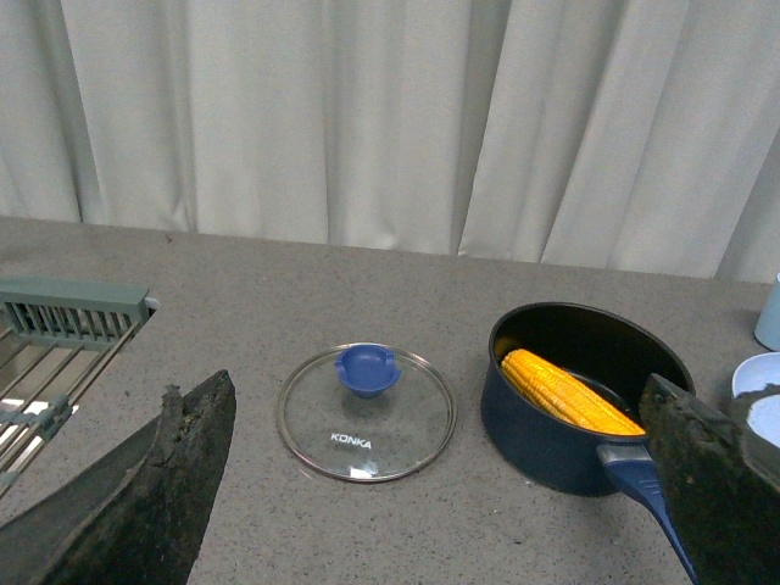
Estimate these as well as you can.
the corn at (540, 380) forward separation from the jaw tips along the approach axis = 25.5 cm
fingertip-to-corn at (540, 380) lateral offset = 12.3 cm right
